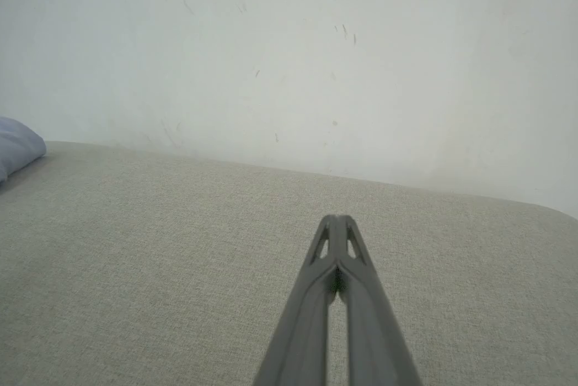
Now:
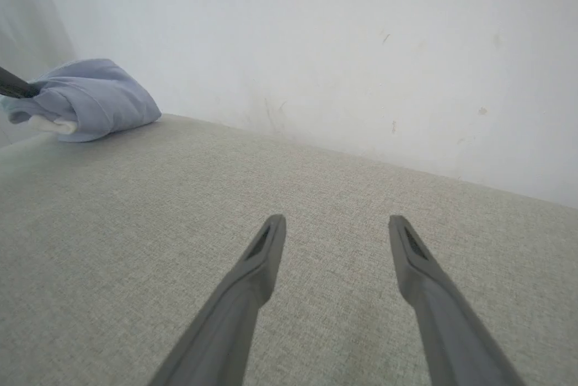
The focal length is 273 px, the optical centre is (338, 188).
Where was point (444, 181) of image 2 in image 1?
[305, 176]
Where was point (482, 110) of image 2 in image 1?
[334, 122]
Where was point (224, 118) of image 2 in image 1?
[121, 138]
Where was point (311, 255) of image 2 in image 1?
[211, 234]
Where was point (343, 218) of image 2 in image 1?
[232, 210]
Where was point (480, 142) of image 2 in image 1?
[338, 144]
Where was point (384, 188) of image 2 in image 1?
[262, 187]
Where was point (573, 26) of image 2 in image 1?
[376, 67]
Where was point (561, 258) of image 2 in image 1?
[359, 212]
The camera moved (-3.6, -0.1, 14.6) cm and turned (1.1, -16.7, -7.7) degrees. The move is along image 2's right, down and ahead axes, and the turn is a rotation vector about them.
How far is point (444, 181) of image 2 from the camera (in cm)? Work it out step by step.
Match in image 1: (305, 176)
Lens distortion: small
Without the rotation = (305, 176) rotated by (-1.1, 16.7, 7.7) degrees = (387, 182)
Parallax in x = 387 − 444 = -57 px
Pixels from centre = 387 − 338 = 49 px
Depth = (focal length × move right − pixels from centre × move ahead) ÷ parallax = (273 × (-3.6) − 49 × 14.6) ÷ (-57) = (-982.8 − 715.4) ÷ (-57) = -1698.2 ÷ (-57) = 29.8 cm
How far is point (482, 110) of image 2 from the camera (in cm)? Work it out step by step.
Match in image 1: (334, 122)
Lens distortion: small
Without the rotation = (334, 122) rotated by (-1.1, 16.7, 7.7) degrees = (424, 130)
Parallax in x = 424 − 482 = -58 px
Pixels from centre = 424 − 338 = 86 px
Depth = (focal length × move right − pixels from centre × move ahead) ÷ parallax = (273 × (-3.6) − 86 × 14.6) ÷ (-58) = (-982.8 − 1255.6) ÷ (-58) = -2238.4 ÷ (-58) = 38.6 cm
